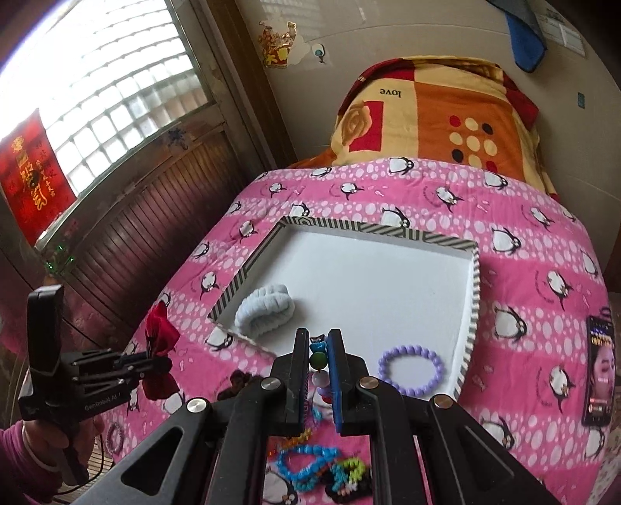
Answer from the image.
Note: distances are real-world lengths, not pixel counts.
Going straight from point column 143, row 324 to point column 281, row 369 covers 46.9 cm.
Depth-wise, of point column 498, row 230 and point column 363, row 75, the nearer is point column 498, row 230.
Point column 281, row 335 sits 30.9 cm from the camera.
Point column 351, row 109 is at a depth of 51.2 cm.
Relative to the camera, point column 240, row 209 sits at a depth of 53.3 cm.
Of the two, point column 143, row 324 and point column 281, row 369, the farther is point column 143, row 324.
